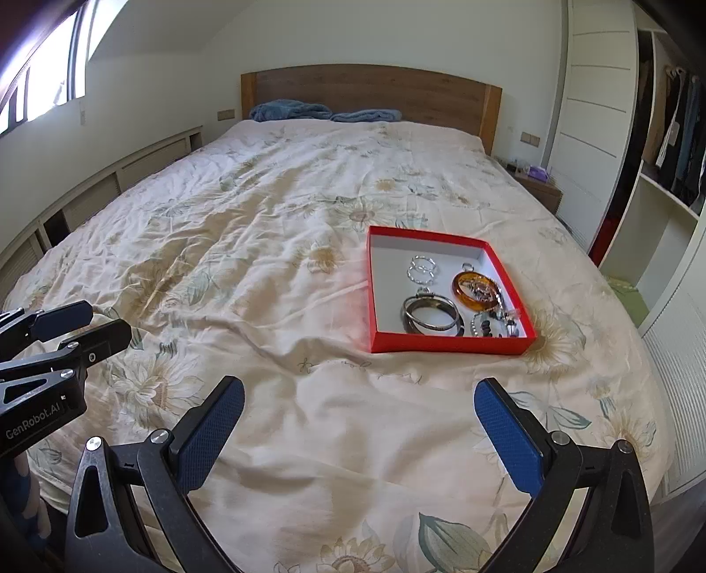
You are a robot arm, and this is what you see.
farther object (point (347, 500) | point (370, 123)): Point (370, 123)
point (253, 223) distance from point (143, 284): 0.245 m
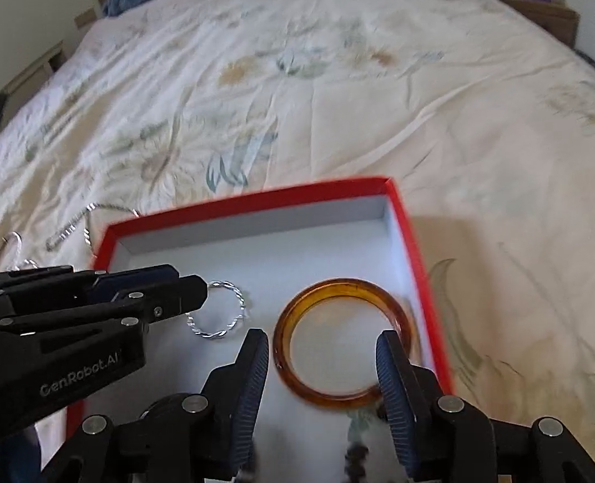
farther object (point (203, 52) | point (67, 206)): Point (203, 52)
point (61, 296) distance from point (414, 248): 0.190 m
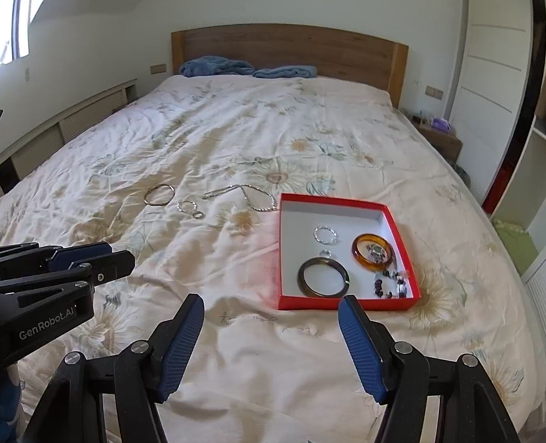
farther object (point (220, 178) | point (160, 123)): Point (160, 123)
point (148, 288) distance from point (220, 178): 0.314 m
